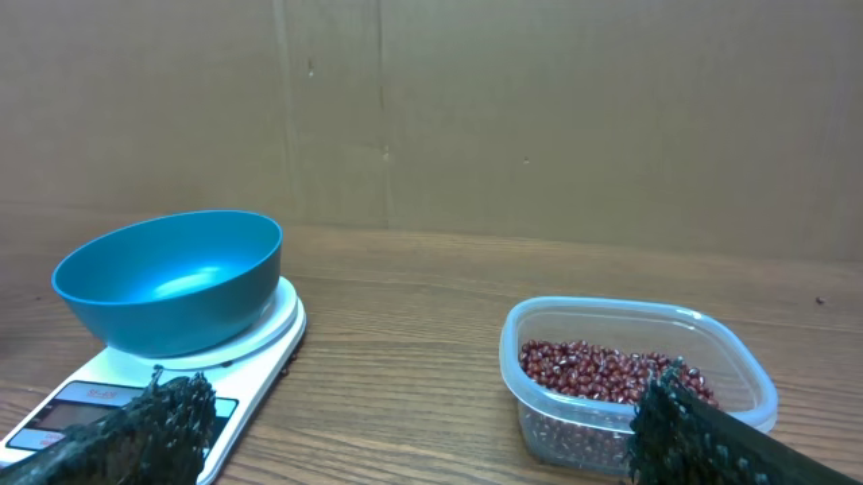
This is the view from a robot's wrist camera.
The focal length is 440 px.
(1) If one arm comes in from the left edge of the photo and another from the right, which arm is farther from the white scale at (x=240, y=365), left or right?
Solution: right
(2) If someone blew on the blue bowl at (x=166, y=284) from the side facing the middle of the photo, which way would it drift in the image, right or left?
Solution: left
